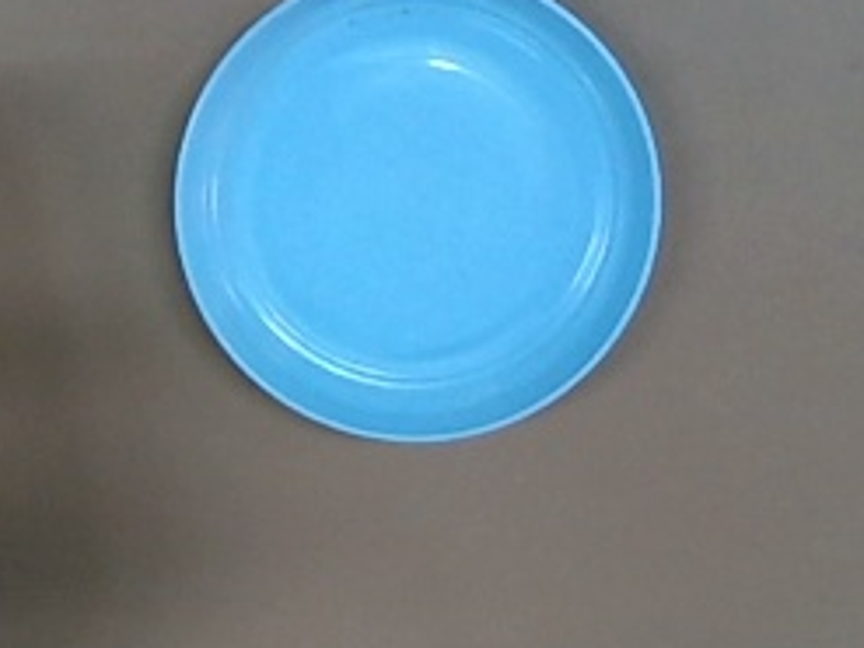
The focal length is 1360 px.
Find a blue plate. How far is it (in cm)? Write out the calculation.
Location: (418, 194)
Endpoints: (176, 201), (659, 201)
Size in the image = 659 - 176 = 483 px
Physical size: about 19.9 cm
Distance = focal length * physical size / size in the image = 1360 * 19.9 / 483 = 56.0 cm
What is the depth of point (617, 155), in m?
0.560
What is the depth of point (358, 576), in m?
0.613
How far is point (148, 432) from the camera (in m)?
0.606
